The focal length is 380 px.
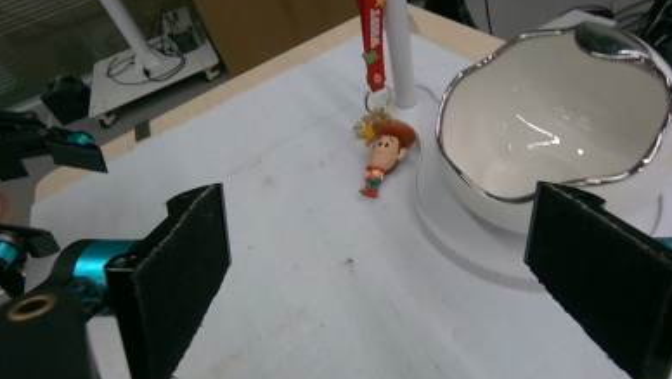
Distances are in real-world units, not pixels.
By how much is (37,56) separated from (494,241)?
2906 millimetres

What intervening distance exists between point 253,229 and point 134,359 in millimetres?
267

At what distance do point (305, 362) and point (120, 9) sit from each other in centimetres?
216.7

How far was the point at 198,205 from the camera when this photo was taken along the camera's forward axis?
3.27 inches

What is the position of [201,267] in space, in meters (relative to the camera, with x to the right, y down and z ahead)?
(-0.030, 0.017, 0.083)

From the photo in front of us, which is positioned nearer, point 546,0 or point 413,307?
point 413,307

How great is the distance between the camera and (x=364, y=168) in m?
0.347

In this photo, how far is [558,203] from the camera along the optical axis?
88 mm

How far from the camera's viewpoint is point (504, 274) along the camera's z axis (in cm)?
23.7

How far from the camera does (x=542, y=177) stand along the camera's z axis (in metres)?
0.271

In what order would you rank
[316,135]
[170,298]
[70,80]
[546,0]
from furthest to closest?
[70,80], [546,0], [316,135], [170,298]

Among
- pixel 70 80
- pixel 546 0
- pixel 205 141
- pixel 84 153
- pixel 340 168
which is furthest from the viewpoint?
pixel 70 80

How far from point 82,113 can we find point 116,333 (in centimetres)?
218.4

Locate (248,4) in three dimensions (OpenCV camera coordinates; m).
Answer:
(-0.402, -0.854, 1.725)

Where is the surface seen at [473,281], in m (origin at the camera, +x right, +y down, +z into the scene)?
(0.092, 0.062, 0.252)

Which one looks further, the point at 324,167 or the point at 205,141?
the point at 205,141

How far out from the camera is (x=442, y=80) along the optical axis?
40.5cm

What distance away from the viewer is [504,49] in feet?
0.842

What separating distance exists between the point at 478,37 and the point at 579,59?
10.57 inches

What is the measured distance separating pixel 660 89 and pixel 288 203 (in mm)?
266

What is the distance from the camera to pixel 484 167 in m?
0.282

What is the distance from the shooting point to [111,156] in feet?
1.632

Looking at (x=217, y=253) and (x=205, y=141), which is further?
(x=205, y=141)
